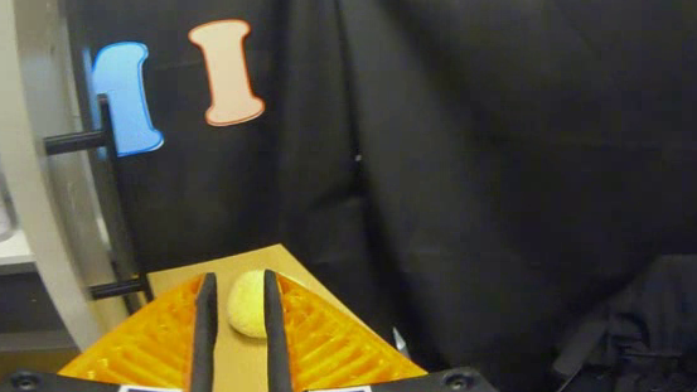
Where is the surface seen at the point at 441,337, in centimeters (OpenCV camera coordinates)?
(27.4, 44.5, 104.6)

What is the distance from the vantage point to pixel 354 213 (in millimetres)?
1169

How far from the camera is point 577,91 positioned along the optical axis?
2.328 feet

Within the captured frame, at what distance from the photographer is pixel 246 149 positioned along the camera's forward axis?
3.457 feet

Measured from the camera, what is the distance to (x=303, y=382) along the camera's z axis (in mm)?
84

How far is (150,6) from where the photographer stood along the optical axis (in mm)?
791

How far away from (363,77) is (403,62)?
124 millimetres

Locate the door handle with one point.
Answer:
[109,202]

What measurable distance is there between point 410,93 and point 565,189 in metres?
0.447

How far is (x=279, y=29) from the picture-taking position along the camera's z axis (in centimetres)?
101.4

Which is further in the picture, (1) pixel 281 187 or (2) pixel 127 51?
(1) pixel 281 187

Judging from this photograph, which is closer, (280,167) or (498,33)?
(498,33)

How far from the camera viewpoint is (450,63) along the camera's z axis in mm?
851

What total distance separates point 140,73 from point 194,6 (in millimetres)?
253

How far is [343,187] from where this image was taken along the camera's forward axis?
1149 mm

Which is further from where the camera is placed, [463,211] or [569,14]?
[463,211]

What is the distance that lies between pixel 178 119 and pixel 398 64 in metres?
0.565

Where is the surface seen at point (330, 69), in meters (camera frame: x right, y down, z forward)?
(-0.040, -0.387, 1.063)
